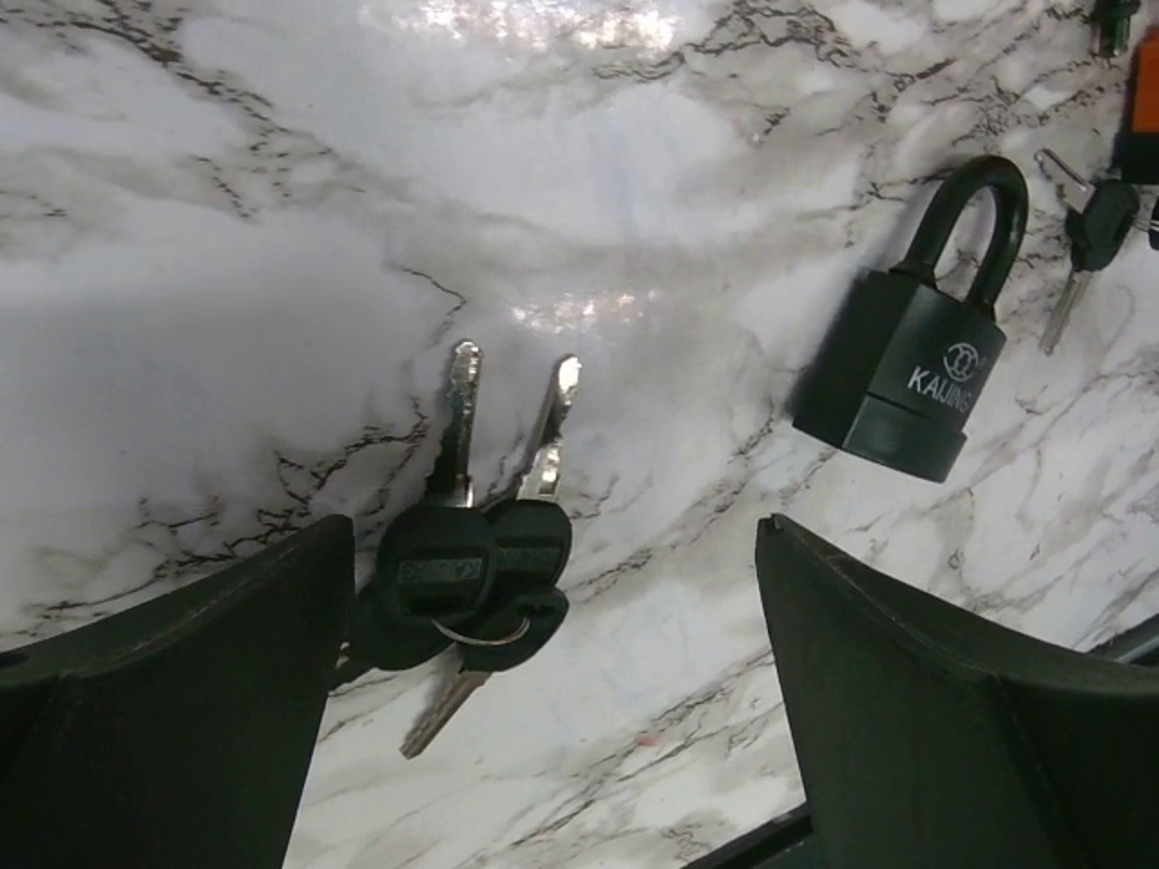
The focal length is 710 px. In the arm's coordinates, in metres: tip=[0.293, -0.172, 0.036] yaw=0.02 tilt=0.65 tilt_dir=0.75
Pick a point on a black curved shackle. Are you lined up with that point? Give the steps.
Black curved shackle: at (996, 172)
Going straight down, the gripper lands at: (508, 484)
Offset right in the image ~ 0.137 m
Offset up in the image ~ 0.064 m
Image right, in the arm's axes = (cos(yaw), sin(yaw)) = (cos(0.02), sin(0.02)) = (1.000, 0.020)
Image up, in the arm's axes = (-sin(yaw), cos(yaw)) = (-0.020, 1.000)
Move = offset right * image right + offset up * image up = 0.137 * (1.000, 0.020) + 0.064 * (-0.020, 1.000) = (0.136, 0.067) m
New position = tip + move = (0.293, -0.172) + (0.136, 0.067) = (0.429, -0.105) m
Length of the move = sqrt(0.136**2 + 0.067**2) = 0.152 m
Lined up (within 0.02 m)? 0.152 >= 0.02, so no
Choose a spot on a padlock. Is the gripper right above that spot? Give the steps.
Padlock: at (908, 357)
Going straight down, the gripper lands at: (508, 484)
Offset right in the image ~ 0.103 m
Offset up in the image ~ 0.021 m
Image right, in the arm's axes = (cos(yaw), sin(yaw)) = (cos(0.02), sin(0.02)) = (1.000, 0.020)
Image up, in the arm's axes = (-sin(yaw), cos(yaw)) = (-0.020, 1.000)
Move = offset right * image right + offset up * image up = 0.103 * (1.000, 0.020) + 0.021 * (-0.020, 1.000) = (0.103, 0.023) m
New position = tip + move = (0.293, -0.172) + (0.103, 0.023) = (0.396, -0.149) m
Length of the move = sqrt(0.103**2 + 0.023**2) = 0.106 m
Lined up (within 0.02 m)? 0.106 >= 0.02, so no
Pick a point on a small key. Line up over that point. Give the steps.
Small key: at (1105, 209)
Going straight down, the gripper lands at: (508, 484)
Offset right in the image ~ 0.206 m
Offset up in the image ~ 0.050 m
Image right, in the arm's axes = (cos(yaw), sin(yaw)) = (cos(0.02), sin(0.02)) = (1.000, 0.020)
Image up, in the arm's axes = (-sin(yaw), cos(yaw)) = (-0.020, 1.000)
Move = offset right * image right + offset up * image up = 0.206 * (1.000, 0.020) + 0.050 * (-0.020, 1.000) = (0.205, 0.054) m
New position = tip + move = (0.293, -0.172) + (0.205, 0.054) = (0.498, -0.118) m
Length of the move = sqrt(0.205**2 + 0.054**2) = 0.212 m
Lined up before moving (within 0.02 m)? 0.212 >= 0.02, so no
